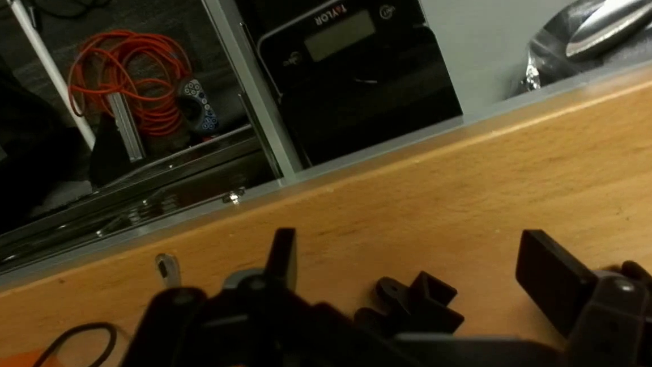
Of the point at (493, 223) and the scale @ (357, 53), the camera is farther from the scale @ (357, 53).
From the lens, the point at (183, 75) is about 1253 millimeters away.
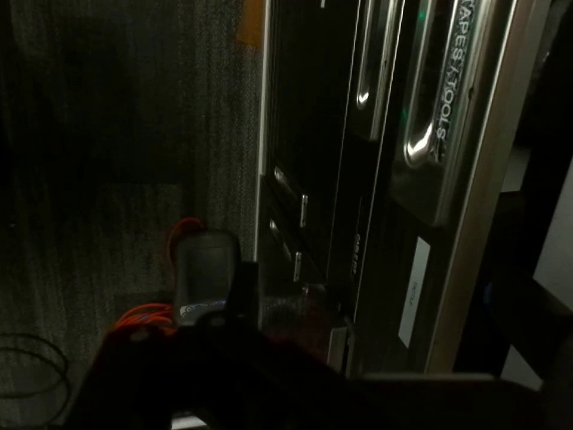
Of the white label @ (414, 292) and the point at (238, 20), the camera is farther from the point at (238, 20).
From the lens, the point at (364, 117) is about 410 millimeters away.
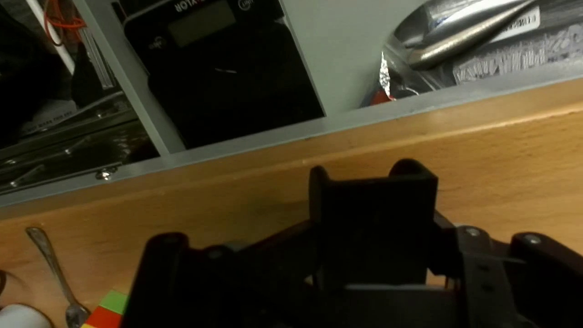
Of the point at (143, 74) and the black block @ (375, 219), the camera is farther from the point at (143, 74).
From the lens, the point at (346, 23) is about 311 millimeters away.
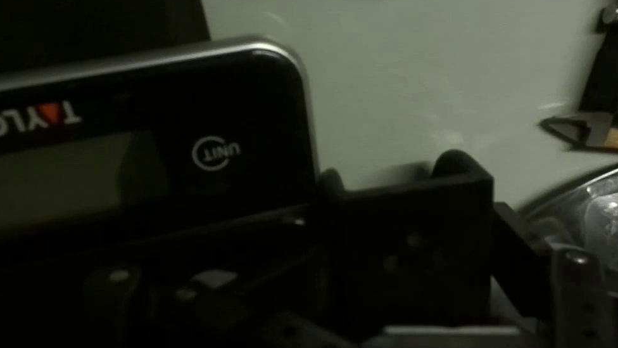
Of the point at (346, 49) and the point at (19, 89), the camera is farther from the point at (346, 49).
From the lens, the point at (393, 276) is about 142 millimeters away.
